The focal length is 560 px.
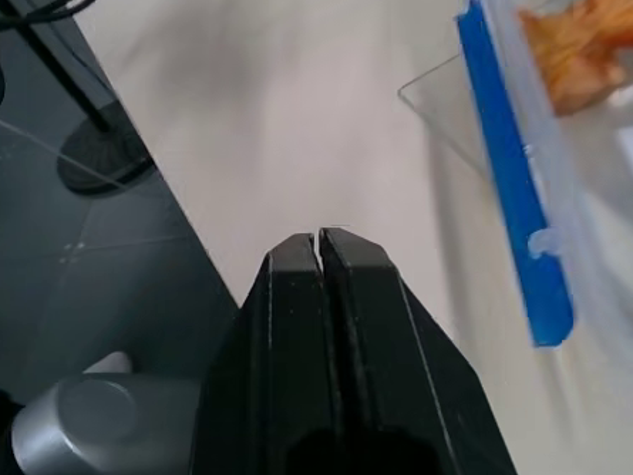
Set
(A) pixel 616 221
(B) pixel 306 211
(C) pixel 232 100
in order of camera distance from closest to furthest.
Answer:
(A) pixel 616 221 → (B) pixel 306 211 → (C) pixel 232 100

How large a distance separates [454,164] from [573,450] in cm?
13.0

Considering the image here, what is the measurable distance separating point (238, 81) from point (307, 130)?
0.078 metres

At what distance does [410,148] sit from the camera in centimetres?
27.9

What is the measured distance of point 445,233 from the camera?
245 millimetres

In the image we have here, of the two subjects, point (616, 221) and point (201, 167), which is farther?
point (201, 167)

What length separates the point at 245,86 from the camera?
354 mm

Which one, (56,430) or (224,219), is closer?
(224,219)

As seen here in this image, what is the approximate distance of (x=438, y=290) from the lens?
0.757 feet

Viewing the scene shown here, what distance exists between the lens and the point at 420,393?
0.205 feet

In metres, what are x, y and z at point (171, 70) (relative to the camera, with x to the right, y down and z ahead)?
(-0.104, -0.120, 0.391)

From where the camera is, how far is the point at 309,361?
65 millimetres

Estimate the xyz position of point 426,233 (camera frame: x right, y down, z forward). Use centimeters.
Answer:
(4.7, -0.2, 24.8)

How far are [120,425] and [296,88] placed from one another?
10.31 inches

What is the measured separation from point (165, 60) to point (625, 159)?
0.307 meters

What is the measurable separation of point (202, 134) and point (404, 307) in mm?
289

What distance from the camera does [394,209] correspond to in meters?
0.261

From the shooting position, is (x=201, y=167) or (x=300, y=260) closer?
(x=300, y=260)

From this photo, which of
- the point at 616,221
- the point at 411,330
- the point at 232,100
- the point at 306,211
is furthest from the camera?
the point at 232,100

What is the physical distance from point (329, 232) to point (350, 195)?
0.618 ft

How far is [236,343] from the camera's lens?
6.8 centimetres

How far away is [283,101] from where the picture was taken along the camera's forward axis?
1.095ft

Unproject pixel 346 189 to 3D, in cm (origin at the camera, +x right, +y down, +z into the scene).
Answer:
(1.4, -2.4, 27.8)
